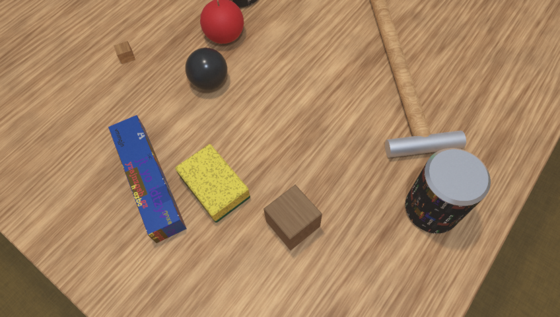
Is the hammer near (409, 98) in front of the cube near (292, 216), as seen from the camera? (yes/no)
No.

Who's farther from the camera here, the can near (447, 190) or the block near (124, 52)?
The block.

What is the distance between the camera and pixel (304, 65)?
About 70.6 cm.

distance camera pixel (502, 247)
About 119.1 cm.

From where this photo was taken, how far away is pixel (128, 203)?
About 60.0 cm.

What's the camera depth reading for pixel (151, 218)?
About 54.8 cm.

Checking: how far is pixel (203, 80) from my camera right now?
About 64.2 cm.

